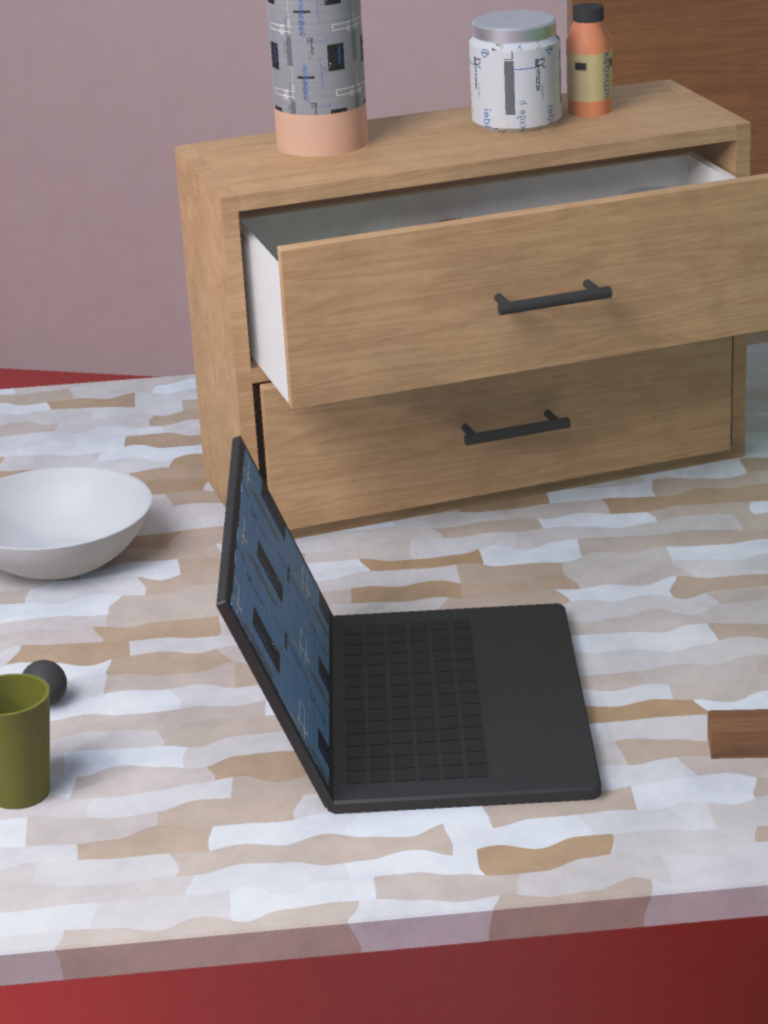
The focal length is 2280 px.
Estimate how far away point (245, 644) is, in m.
1.692
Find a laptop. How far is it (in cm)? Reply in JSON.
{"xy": [402, 681], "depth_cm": 191.5}
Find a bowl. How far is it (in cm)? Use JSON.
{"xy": [68, 519], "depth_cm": 224.4}
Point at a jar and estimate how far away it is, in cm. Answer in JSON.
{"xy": [515, 71], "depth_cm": 216.3}
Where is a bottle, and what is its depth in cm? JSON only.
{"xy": [589, 62], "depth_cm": 221.0}
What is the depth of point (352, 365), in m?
2.024
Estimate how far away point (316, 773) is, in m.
1.740
